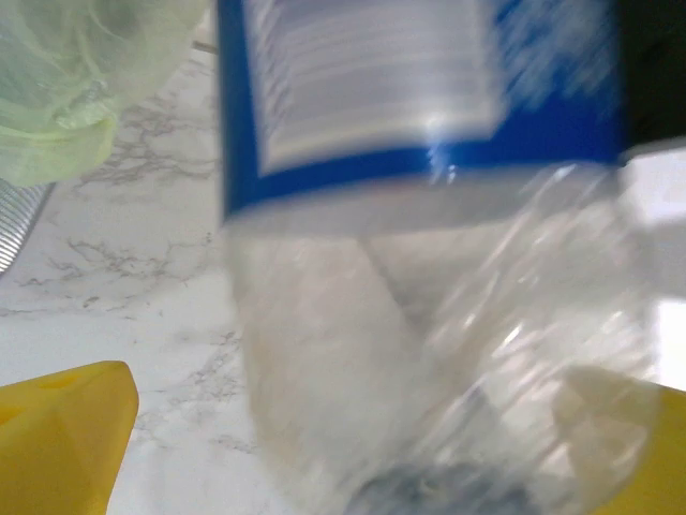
nearer the camera? point <179, 457> or point <110, 370>
=> point <110, 370>
Depth of point <661, 471> from the viewer, in millimeters?
=> 65mm
Which of point <173, 471> and point <152, 317> is the camera farther from?
=> point <152, 317>
How far off is point <131, 238> from whoever took this picture, in millimeters?
=> 415mm
Please tell me the depth of point <123, 385> as seen from the camera. In millimeters, please.
=> 92mm
